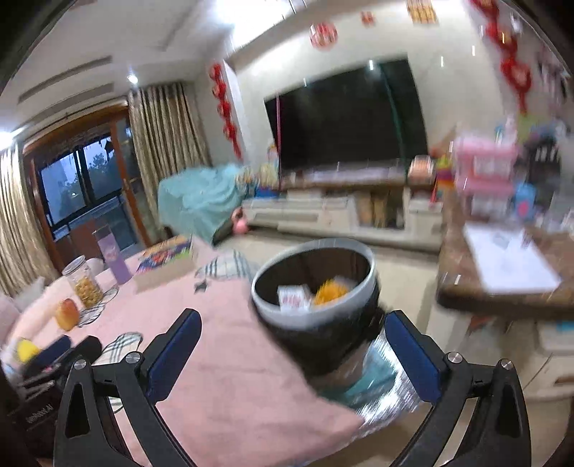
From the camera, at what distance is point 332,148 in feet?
4.696

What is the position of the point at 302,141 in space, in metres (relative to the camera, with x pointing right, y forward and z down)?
(0.086, 1.545, -0.798)

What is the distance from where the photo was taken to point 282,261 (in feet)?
1.407

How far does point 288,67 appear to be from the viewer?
4.815 feet

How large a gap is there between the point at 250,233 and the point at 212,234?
1.281 ft

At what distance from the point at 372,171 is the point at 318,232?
610mm

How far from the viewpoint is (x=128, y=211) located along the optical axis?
320.0cm

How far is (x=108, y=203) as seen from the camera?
288.3 cm

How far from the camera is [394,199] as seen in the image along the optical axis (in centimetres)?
130.3

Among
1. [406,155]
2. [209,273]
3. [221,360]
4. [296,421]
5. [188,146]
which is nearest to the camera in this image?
[296,421]

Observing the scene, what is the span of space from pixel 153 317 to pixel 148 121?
2826 mm

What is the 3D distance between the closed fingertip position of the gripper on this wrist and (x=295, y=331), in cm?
16.5

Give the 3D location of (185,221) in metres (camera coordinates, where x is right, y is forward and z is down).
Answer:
(-1.066, 2.035, -0.253)

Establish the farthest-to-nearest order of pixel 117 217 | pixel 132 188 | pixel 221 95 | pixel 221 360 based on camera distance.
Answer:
pixel 117 217, pixel 132 188, pixel 221 95, pixel 221 360

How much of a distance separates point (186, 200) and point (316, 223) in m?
1.365

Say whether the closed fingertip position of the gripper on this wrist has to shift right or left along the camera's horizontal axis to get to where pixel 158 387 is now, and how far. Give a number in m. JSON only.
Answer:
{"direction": "left", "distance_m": 0.051}

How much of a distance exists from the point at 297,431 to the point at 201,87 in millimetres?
3333

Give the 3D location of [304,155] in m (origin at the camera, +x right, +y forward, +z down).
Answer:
(0.098, 1.606, -0.704)

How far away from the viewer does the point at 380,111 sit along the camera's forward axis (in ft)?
3.511

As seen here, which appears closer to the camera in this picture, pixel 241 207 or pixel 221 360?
pixel 221 360

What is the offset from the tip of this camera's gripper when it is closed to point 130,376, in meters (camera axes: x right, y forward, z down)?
(-0.056, -0.079, 0.008)

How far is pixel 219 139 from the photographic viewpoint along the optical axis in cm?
247.2

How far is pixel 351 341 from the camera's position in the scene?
0.895 feet

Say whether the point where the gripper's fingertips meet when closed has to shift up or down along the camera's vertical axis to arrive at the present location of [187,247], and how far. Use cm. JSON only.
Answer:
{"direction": "up", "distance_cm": 3.4}

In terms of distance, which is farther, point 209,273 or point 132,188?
point 132,188

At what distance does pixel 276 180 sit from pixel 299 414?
1.890 m

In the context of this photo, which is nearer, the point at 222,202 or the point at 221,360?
the point at 221,360
